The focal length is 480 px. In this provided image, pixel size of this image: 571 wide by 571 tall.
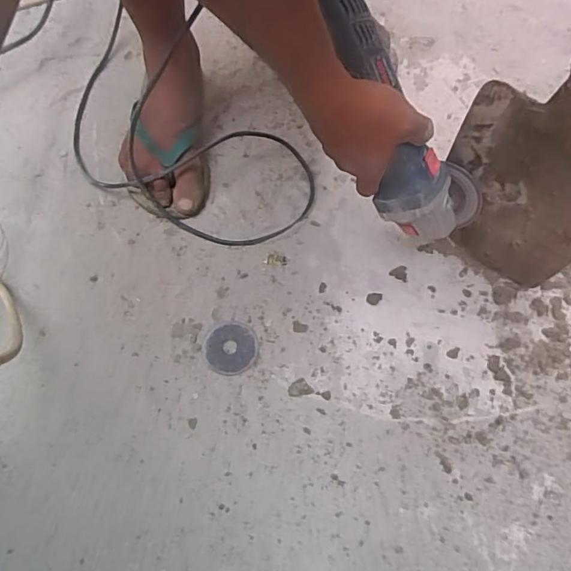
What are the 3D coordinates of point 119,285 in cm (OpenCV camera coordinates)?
(-19.7, 0.0, 56.6)

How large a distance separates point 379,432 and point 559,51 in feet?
2.237

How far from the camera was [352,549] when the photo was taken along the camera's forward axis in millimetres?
454

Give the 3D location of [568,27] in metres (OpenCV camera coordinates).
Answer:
(0.471, -0.429, 0.793)

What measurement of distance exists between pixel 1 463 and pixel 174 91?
45.5 centimetres

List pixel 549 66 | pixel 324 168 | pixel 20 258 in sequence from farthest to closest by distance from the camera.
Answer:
1. pixel 549 66
2. pixel 324 168
3. pixel 20 258

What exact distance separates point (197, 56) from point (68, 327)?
37.0cm

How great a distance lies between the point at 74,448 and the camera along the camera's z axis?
48.2 centimetres

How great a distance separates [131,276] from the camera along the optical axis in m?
0.570

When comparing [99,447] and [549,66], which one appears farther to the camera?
[549,66]

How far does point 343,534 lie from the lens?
1.504ft

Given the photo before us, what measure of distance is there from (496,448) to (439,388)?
8.1cm

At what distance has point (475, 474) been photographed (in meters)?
0.486

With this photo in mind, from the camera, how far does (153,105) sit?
0.585 meters

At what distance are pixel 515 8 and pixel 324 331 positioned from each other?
27.05 inches

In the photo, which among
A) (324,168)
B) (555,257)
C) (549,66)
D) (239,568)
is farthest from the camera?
(549,66)

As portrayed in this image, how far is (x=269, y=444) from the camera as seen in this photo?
1.612 ft

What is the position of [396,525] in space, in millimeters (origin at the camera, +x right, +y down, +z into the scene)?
(108, 234, 465)

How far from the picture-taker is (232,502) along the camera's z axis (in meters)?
0.467

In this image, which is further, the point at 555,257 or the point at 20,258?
the point at 20,258

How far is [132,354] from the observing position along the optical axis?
0.530 meters

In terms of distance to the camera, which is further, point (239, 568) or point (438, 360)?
point (438, 360)

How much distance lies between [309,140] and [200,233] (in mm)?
209
